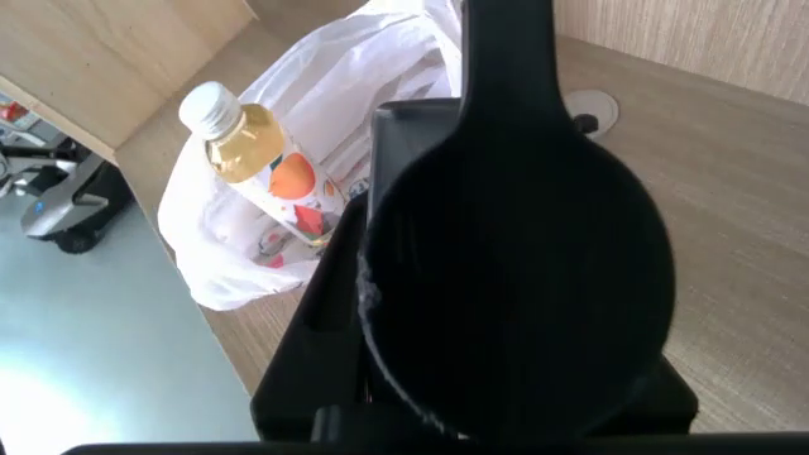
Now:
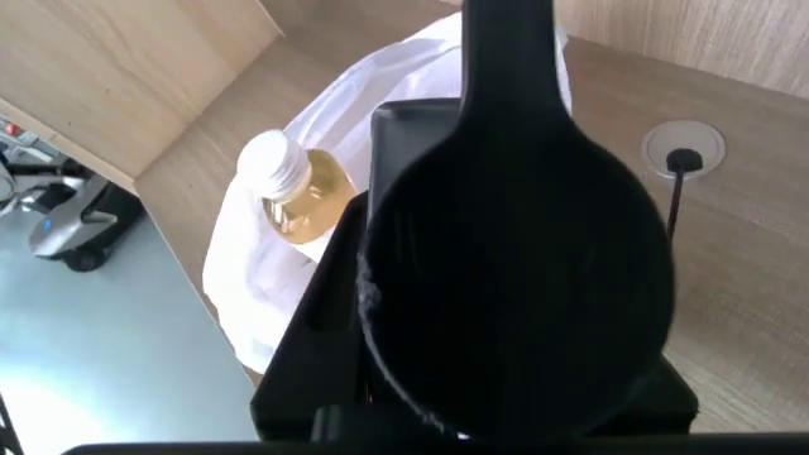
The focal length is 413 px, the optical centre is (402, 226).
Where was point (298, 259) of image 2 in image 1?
[253, 212]
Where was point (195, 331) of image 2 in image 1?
[181, 311]
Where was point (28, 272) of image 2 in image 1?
[23, 255]
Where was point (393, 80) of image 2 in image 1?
[338, 53]
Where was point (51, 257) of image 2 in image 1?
[42, 237]
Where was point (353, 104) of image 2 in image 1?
[301, 75]
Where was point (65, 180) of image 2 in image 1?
[57, 163]
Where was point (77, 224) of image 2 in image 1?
[69, 206]
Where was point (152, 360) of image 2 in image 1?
[139, 338]
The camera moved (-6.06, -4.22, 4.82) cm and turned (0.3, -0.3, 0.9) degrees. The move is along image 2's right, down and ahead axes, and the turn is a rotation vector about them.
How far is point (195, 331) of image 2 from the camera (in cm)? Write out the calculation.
Match in image 1: (181, 311)
Lens distortion: small
With the camera's turn undone = (181, 311) rotated by (-0.3, 0.3, -0.9) degrees = (185, 316)
Shift in y = 316 − 331 = -15 px
Pixels from centre = 316 − 226 = 90 px
Depth = (focal length × move down − pixels from centre × move ahead) / shift = (413 × (-4.22) − 90 × 4.82) / (-15) = (-1742.86 − 433.8) / (-15) = -2176.66 / (-15) = 145.1 cm
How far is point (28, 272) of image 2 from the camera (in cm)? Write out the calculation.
Match in image 1: (23, 255)
Lens distortion: small
With the camera's turn undone = (23, 255) rotated by (-0.3, 0.3, -0.9) degrees = (27, 263)
Shift in y = 263 − 272 = -9 px, too small to triangulate
Depth ≈ 197.9 cm
